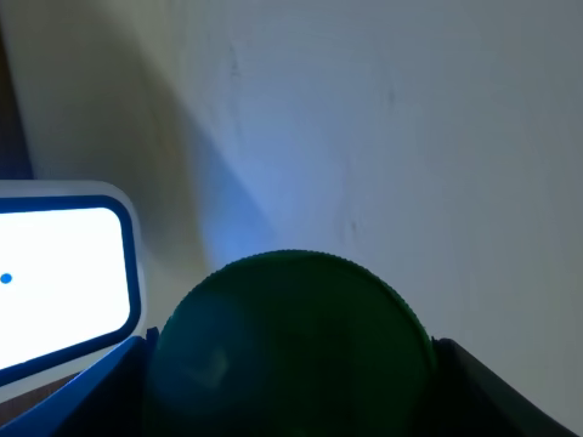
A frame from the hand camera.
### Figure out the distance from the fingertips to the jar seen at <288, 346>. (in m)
About 0.021 m

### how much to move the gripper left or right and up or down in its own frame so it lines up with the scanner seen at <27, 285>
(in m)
0.110 m left; 0.025 m down

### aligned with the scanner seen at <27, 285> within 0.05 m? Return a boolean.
False

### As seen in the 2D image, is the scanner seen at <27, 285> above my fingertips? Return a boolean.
True

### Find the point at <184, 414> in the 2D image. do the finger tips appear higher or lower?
Higher

